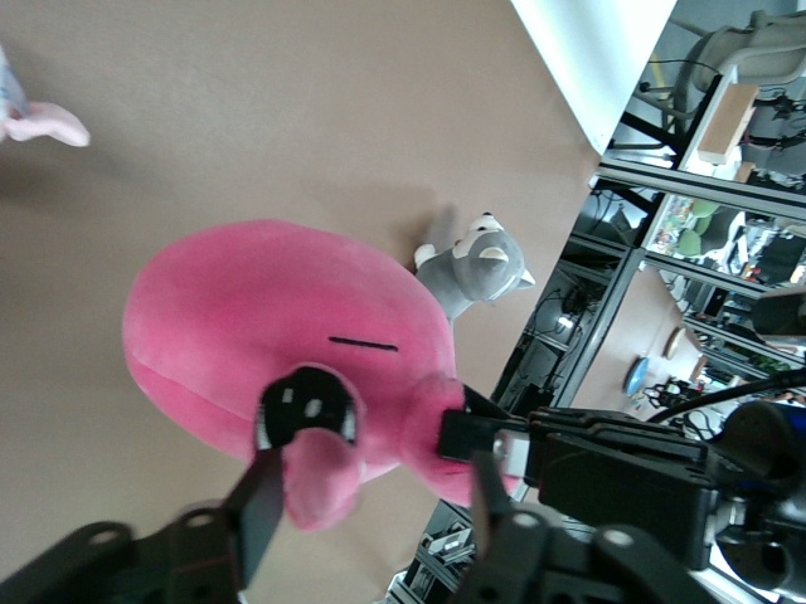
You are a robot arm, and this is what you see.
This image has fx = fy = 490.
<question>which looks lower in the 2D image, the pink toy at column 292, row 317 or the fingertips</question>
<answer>the fingertips</answer>
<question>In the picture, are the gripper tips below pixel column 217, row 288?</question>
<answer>yes</answer>
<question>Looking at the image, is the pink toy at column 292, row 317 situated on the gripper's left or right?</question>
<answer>left</answer>
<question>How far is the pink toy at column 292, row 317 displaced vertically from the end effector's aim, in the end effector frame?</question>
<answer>up by 49 millimetres</answer>
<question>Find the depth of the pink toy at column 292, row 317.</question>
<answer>249 millimetres</answer>
